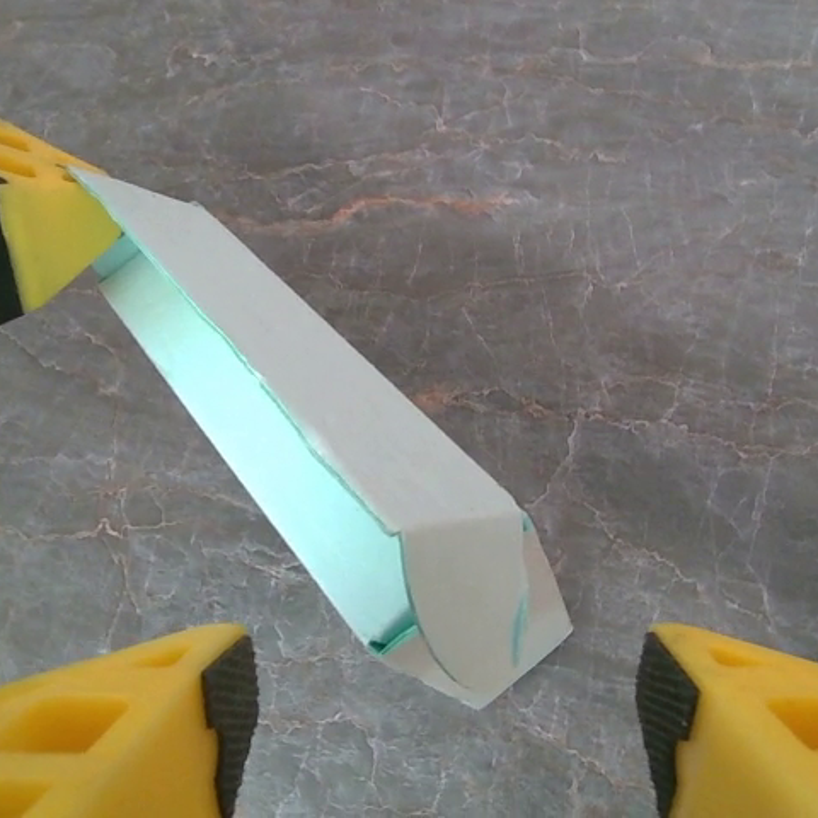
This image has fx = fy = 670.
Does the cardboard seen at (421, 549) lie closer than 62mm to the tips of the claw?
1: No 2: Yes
2

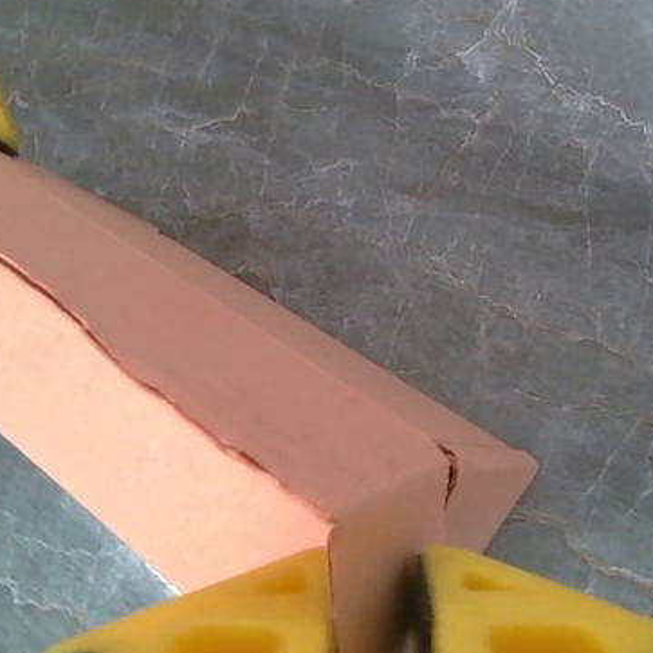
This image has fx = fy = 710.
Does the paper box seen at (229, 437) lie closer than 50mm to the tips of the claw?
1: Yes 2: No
1

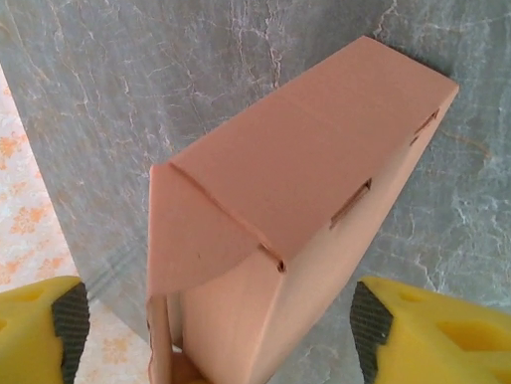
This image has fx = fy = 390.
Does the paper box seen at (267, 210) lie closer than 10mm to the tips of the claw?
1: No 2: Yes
1

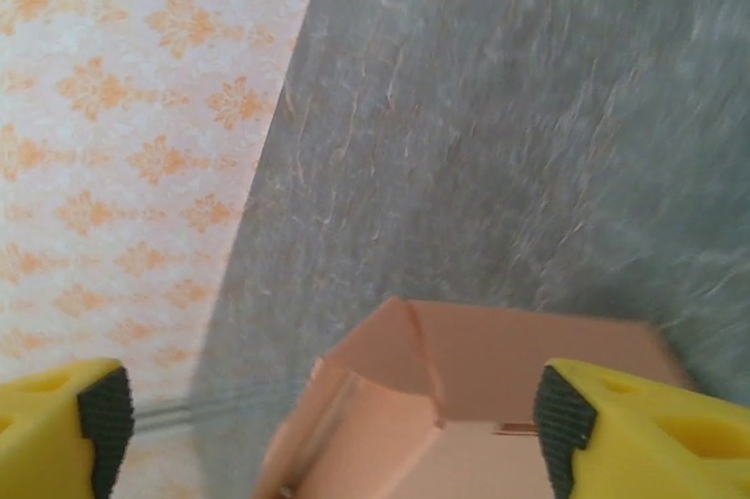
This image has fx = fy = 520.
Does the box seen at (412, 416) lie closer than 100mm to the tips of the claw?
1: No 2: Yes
2

